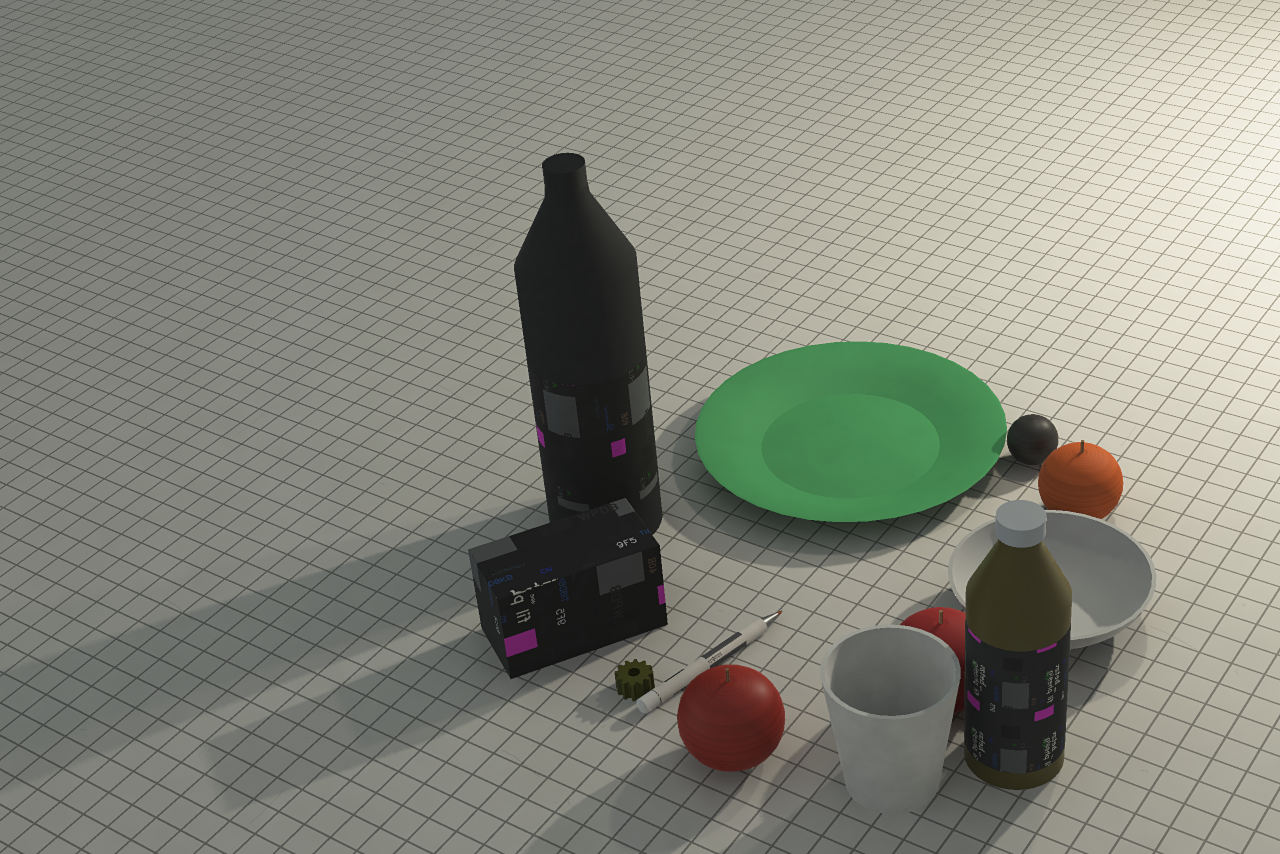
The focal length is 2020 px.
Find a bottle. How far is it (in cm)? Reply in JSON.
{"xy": [586, 352], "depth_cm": 143.3}
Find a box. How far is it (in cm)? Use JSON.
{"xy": [569, 587], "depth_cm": 140.8}
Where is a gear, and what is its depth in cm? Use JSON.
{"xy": [634, 679], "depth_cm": 139.8}
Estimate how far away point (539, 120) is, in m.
2.15
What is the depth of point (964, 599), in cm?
142.6
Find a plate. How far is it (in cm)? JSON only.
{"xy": [850, 431], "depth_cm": 163.3}
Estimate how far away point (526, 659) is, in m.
1.43
